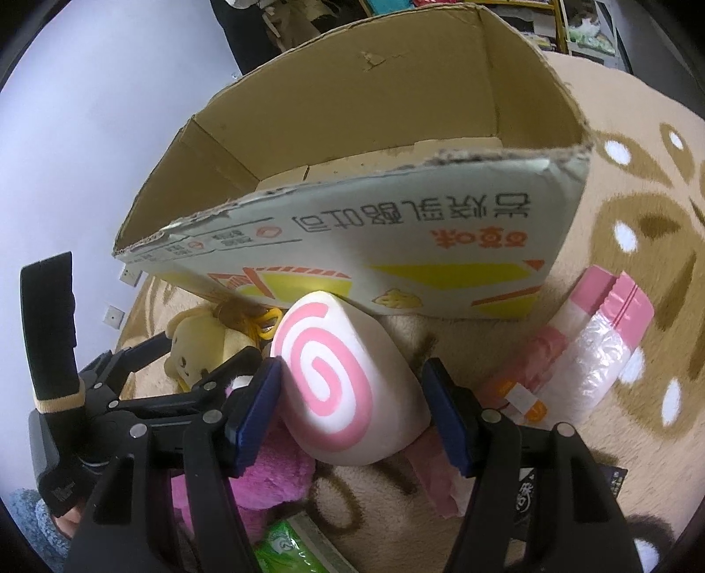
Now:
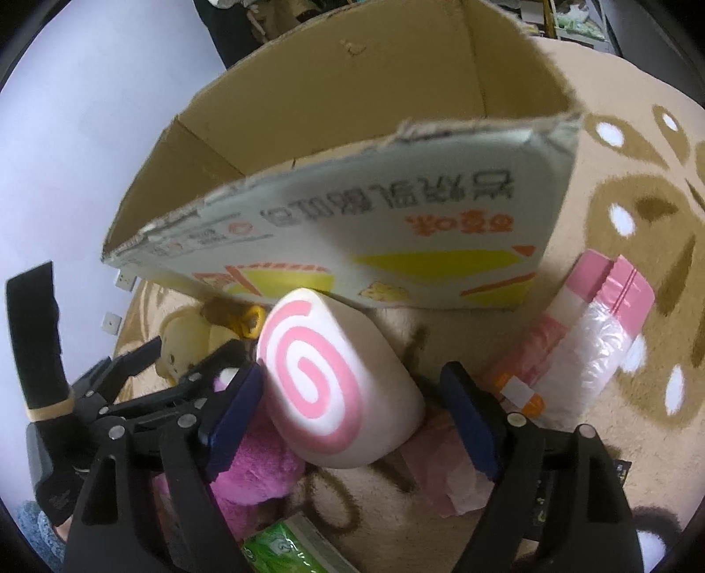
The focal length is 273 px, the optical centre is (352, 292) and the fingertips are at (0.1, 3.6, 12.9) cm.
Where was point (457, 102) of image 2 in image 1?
[470, 119]
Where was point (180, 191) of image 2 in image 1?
[195, 188]
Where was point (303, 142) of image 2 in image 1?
[318, 149]
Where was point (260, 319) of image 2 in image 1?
[278, 320]
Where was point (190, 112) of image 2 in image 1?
[206, 113]
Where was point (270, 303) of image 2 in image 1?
[284, 305]
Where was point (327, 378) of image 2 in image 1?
[339, 378]
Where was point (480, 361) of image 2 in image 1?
[485, 368]
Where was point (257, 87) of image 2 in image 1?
[276, 93]
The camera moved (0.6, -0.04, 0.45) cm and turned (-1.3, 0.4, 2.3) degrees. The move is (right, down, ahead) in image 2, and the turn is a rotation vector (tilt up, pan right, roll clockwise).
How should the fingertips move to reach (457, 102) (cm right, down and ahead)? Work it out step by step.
Match in image 1: (470, 119)
Lens distortion: too large to triangulate
Depth ≈ 14.5 cm
Right of the camera ≈ 7.3 cm
Down from the camera ≈ -13.2 cm
Offset = (right, down, depth) − fingertips = (7.3, -13.2, 14.5) − (0.1, 3.6, 12.9) = (7.2, -16.8, 1.6) cm
Between the fingers? no
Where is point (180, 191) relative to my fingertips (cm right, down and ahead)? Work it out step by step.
Match in image 1: (195, 188)
Lens distortion: too large to triangulate
Depth ≈ 19.1 cm
Right of the camera ≈ -14.9 cm
Down from the camera ≈ -8.8 cm
Offset = (right, down, depth) − fingertips = (-14.9, -8.8, 19.1) − (0.1, 3.6, 12.9) = (-15.0, -12.4, 6.2) cm
Between the fingers? no
